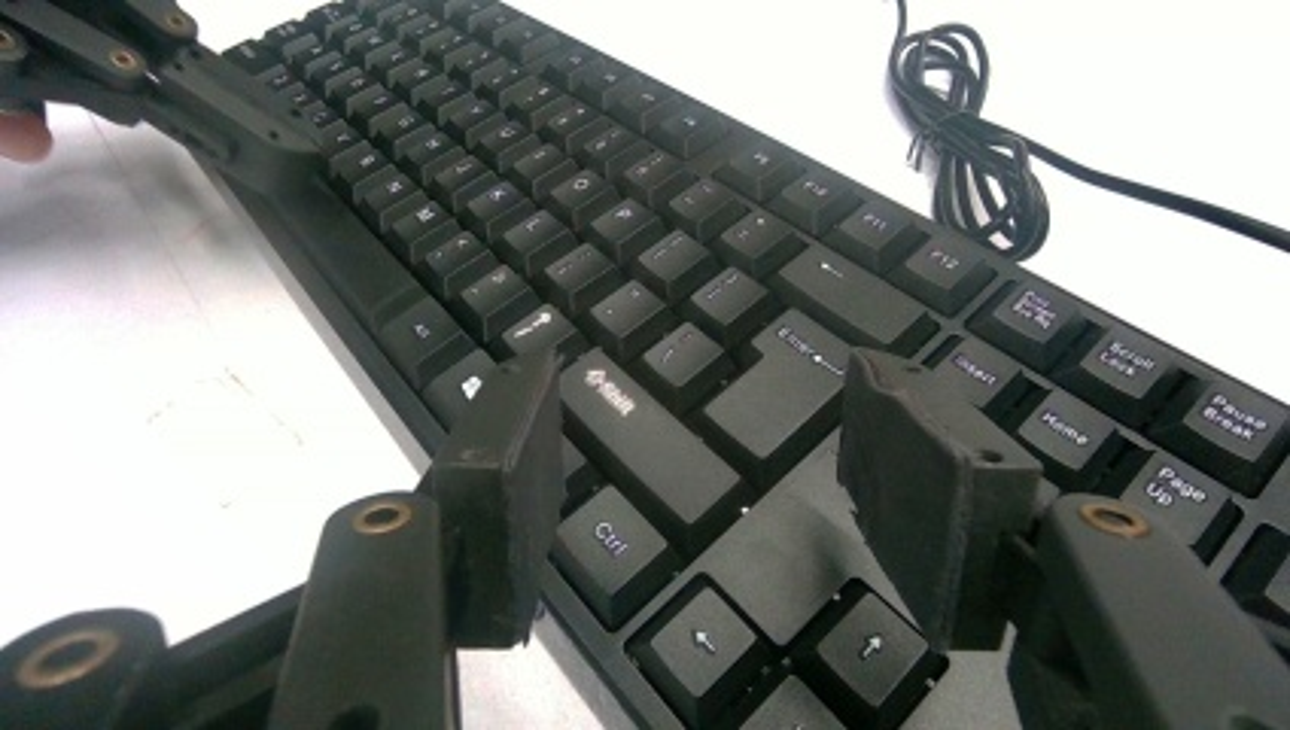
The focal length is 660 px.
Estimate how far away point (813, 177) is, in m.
0.17
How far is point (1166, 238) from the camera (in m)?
0.18
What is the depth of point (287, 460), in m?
0.16
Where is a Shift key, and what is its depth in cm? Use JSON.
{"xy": [646, 451], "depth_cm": 13.2}
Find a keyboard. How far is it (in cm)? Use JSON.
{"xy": [543, 205], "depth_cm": 18.6}
